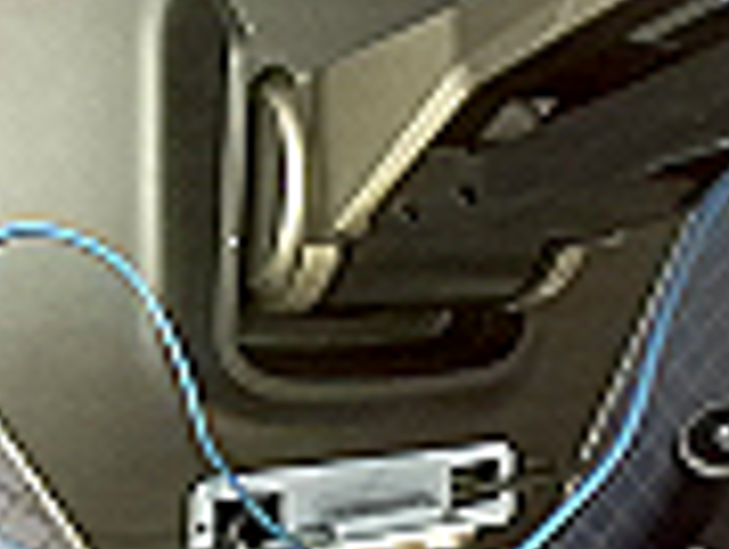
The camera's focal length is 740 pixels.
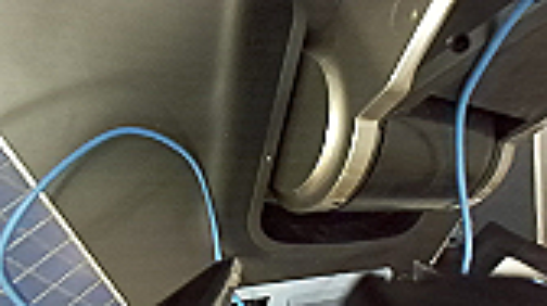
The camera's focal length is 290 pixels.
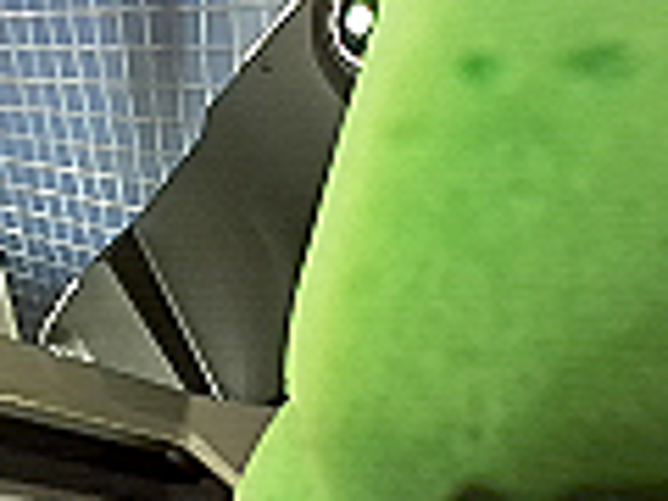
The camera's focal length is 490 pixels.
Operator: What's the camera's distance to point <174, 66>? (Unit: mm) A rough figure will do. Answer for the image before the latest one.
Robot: about 209mm
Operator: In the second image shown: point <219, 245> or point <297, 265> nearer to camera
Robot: point <219, 245>
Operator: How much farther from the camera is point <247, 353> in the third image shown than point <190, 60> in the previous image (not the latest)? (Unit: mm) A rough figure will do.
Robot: 280mm
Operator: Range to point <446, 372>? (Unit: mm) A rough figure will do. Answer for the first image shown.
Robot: about 448mm
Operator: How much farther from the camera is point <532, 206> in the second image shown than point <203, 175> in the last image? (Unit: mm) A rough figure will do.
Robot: 834mm
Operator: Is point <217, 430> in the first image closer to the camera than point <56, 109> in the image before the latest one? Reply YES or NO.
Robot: NO
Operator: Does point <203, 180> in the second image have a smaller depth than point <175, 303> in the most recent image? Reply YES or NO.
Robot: YES
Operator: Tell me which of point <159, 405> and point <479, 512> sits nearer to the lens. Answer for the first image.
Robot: point <159, 405>
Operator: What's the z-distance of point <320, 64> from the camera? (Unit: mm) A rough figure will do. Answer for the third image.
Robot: about 330mm
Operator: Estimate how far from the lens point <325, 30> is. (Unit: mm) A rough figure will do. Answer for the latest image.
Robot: about 321mm
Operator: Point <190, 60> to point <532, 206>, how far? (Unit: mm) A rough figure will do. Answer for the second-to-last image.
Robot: about 1661mm
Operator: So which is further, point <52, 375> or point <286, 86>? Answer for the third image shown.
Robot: point <286, 86>
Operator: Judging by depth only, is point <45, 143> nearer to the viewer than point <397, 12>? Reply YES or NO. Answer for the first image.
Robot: YES
